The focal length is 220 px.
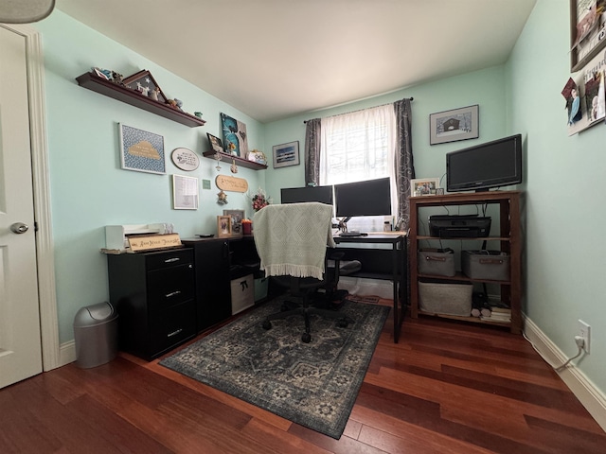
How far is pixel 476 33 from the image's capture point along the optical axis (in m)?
1.72

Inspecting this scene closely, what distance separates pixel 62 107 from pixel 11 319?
133 centimetres

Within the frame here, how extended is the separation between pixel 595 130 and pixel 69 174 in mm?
2896

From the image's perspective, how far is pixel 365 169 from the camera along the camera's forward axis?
104 inches

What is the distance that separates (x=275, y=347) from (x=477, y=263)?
174 centimetres

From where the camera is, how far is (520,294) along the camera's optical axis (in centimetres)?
171

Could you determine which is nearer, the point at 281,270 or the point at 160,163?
the point at 281,270

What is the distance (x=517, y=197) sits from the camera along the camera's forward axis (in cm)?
170

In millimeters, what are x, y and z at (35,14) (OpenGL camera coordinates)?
(-906, 720, -760)

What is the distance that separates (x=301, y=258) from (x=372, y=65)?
1.87 meters

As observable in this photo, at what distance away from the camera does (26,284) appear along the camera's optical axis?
134 cm

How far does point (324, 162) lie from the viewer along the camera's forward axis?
2846 millimetres

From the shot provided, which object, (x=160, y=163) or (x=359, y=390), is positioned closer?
(x=359, y=390)

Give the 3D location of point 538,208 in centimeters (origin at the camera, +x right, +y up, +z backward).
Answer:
(161, 13, -154)

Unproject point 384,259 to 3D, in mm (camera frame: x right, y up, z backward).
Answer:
(903, -360, -2475)

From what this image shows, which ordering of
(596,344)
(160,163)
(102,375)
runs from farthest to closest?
(160,163) > (102,375) > (596,344)

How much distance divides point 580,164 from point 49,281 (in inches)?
120

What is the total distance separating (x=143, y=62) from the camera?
6.22ft

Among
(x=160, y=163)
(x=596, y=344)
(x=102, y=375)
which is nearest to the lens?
(x=596, y=344)

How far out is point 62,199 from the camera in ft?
4.79

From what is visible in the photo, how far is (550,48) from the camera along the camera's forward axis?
1.34m

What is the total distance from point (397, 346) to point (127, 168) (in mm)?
2426

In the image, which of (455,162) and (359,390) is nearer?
(359,390)
